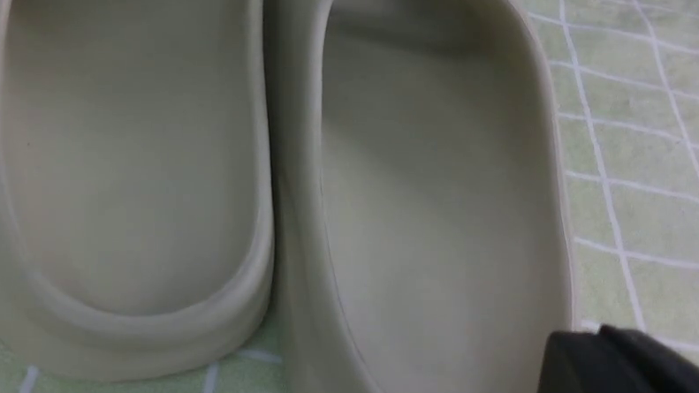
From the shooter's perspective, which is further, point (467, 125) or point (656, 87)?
point (656, 87)

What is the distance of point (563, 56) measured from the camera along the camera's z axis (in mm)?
400

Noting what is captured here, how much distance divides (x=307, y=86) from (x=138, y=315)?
89mm

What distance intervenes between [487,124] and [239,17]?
98mm

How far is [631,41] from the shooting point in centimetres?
42.6

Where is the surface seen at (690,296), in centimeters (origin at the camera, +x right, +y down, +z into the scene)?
(12.4, 3.6, 30.3)

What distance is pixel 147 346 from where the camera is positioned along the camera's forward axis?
0.20 metres

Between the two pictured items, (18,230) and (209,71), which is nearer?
(18,230)

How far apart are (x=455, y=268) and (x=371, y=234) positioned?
28 mm

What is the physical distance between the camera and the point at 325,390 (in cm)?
21.1

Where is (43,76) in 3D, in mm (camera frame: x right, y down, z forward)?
(-104, -41, 266)

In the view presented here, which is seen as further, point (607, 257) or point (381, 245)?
point (607, 257)

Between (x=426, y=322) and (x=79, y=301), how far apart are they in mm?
100

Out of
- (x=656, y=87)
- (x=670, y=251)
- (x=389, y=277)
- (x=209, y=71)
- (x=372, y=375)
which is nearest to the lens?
(x=372, y=375)

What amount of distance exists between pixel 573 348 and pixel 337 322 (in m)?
0.11

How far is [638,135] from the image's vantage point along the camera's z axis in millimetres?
367

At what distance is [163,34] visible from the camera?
0.30m

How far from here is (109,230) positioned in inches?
9.02

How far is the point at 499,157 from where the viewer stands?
288 mm

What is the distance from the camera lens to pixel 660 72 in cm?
41.4

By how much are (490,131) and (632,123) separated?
4.33 inches

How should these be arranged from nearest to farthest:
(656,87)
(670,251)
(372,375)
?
(372,375), (670,251), (656,87)

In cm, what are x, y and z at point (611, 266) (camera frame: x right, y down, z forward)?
(9.6, 2.6, 30.3)
